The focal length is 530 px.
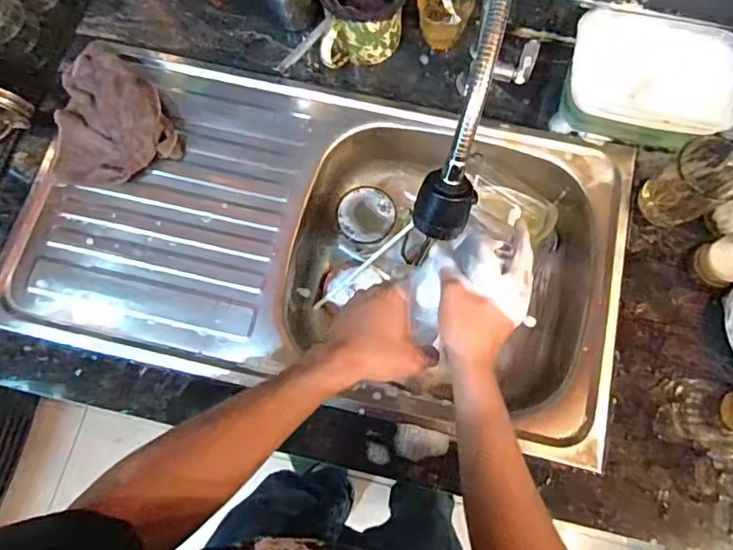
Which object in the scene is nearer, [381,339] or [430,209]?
[430,209]

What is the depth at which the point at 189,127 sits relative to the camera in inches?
27.20

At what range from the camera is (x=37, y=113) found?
27.93 inches

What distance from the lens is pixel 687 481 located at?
22.82 inches

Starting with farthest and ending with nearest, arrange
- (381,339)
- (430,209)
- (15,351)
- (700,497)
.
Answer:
(15,351) > (700,497) > (381,339) > (430,209)

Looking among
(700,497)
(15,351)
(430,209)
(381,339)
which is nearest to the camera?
(430,209)

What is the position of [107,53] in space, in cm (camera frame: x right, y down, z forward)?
(-34.5, -29.7, 70.0)

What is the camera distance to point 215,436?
428 millimetres

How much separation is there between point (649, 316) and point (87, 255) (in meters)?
0.701

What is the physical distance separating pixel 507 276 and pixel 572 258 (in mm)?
281

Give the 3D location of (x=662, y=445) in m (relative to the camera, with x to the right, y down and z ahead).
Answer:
(0.331, 0.189, 0.586)

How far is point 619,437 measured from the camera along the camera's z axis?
23.25 inches

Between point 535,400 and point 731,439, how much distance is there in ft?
0.707

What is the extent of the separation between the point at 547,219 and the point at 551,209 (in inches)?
0.61

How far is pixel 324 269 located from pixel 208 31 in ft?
1.246

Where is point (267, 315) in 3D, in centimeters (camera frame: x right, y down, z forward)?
(-11.8, 4.7, 64.6)

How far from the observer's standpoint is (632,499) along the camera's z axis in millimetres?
573

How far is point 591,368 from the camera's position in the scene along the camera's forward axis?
611 millimetres

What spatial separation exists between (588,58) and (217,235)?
50.8 centimetres

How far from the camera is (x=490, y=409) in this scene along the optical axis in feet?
1.534

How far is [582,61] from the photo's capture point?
0.611m

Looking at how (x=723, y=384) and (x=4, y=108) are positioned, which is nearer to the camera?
(x=723, y=384)
